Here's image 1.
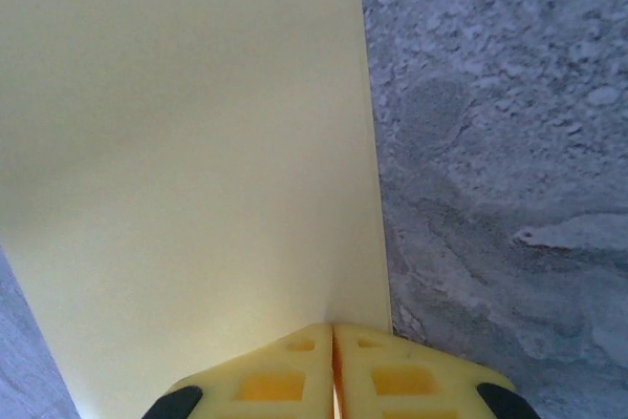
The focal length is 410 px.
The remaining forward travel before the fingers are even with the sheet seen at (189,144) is 1.6cm.
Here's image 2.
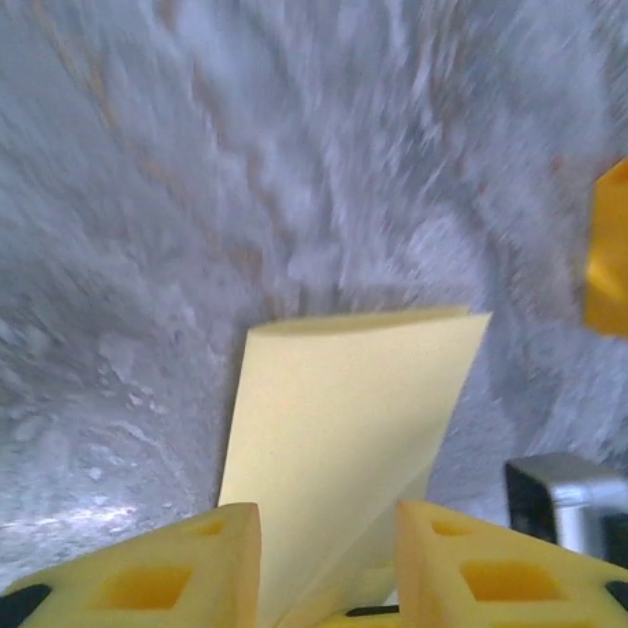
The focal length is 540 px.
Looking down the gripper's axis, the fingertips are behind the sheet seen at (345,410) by 6.4cm.
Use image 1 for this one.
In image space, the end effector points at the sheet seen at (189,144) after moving up.
